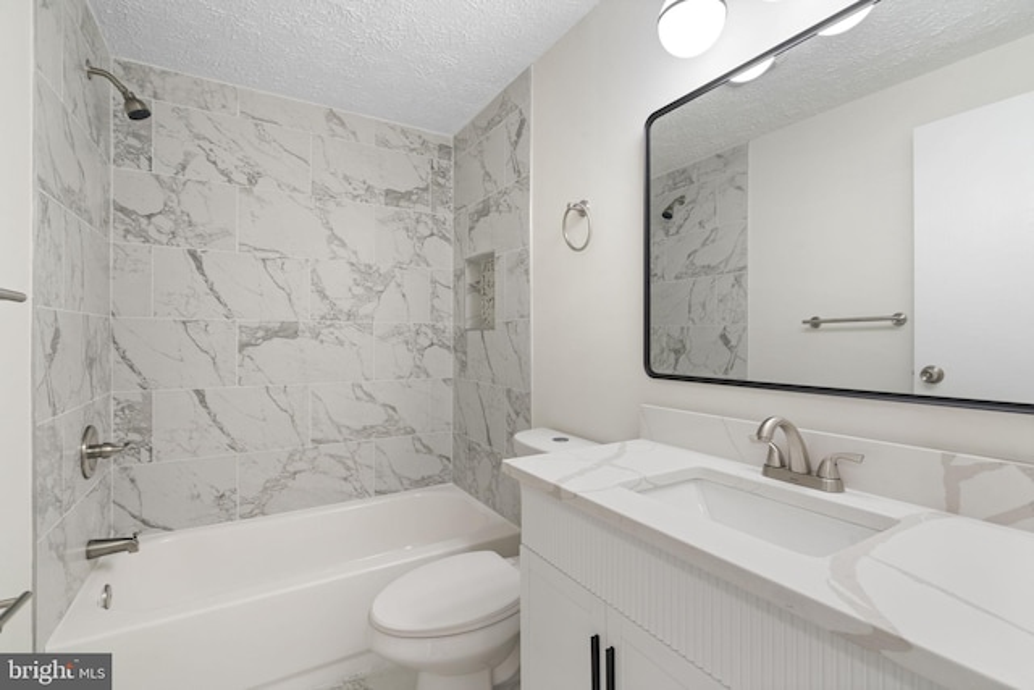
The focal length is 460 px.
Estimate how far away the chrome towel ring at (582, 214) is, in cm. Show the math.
Endpoints: (578, 200), (578, 252)
Real size ≈ 19.5 cm
Apparent size = 252 − 200 = 52 px
Depth = focal length × real size ÷ apparent size = 460 × 19.5 ÷ 52 = 172.5 cm
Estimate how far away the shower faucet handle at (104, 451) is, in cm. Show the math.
Endpoints: (82, 477), (129, 443)
Real size ≈ 20.3 cm
Apparent size = √((129 − 82)² + (477 − 443)²) = 58 px
Depth = focal length × real size ÷ apparent size = 460 × 20.3 ÷ 58 = 161.0 cm
